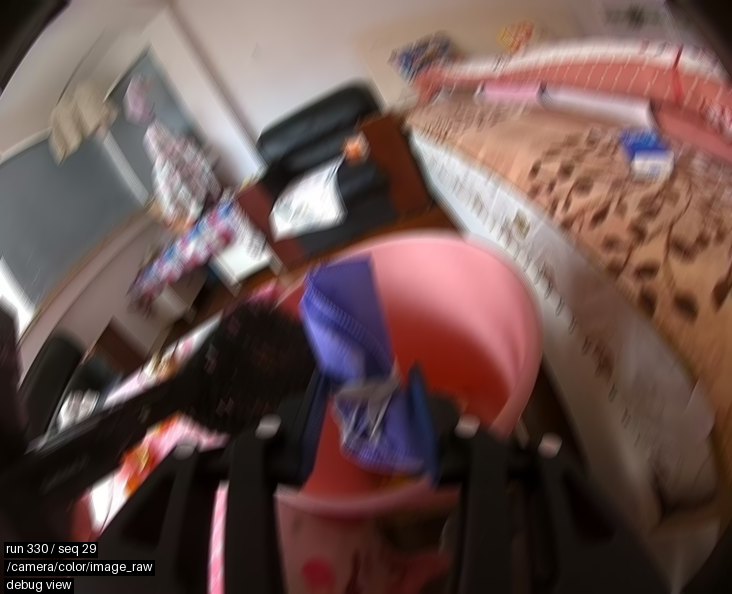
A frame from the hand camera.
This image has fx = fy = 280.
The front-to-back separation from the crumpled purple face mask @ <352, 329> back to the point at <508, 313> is 6.5 centimetres.
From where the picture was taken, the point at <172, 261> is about 152.2 centimetres away.
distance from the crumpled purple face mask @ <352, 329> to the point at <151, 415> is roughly 10.4 centimetres
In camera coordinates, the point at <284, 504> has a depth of 15.6 centimetres.
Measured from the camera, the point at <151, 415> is 9.4 centimetres away.
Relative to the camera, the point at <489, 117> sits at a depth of 53.2 centimetres.
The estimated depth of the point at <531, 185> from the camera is 29.6 centimetres.
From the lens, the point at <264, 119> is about 163.4 centimetres away.
